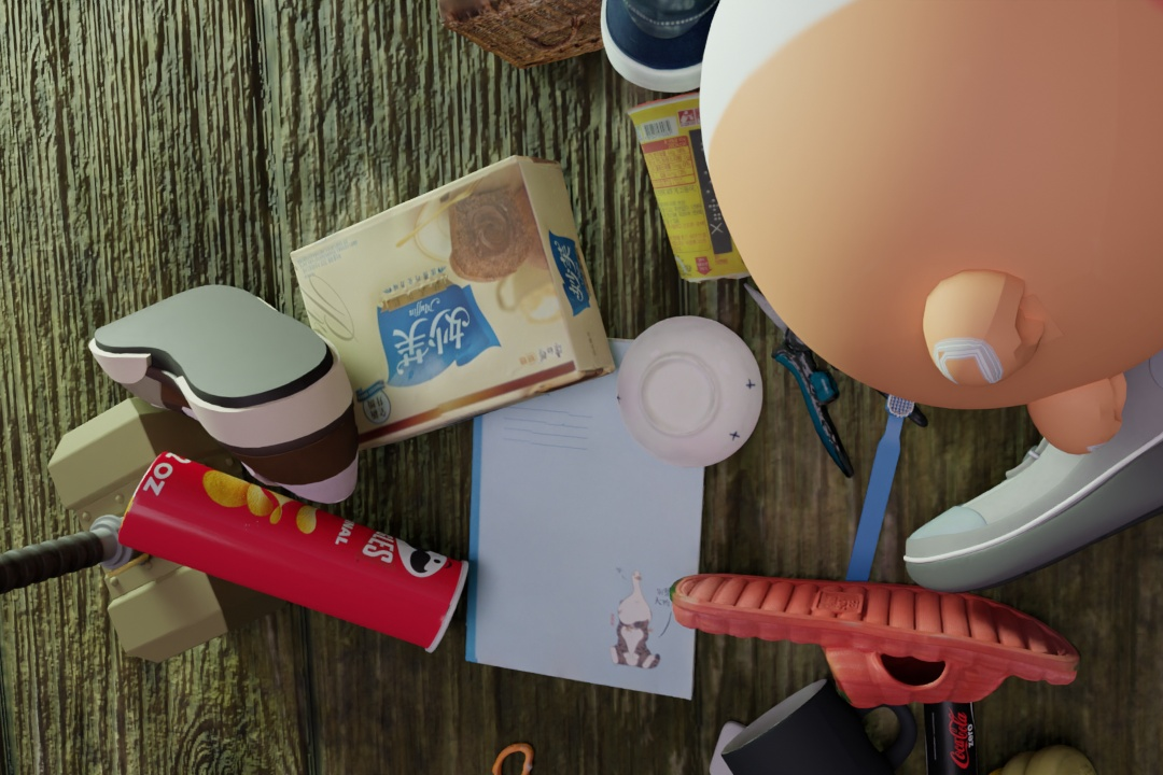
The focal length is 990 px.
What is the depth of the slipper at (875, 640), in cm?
61.3
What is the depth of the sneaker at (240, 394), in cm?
71.8
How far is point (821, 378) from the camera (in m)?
0.64
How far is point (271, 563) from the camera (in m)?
0.66
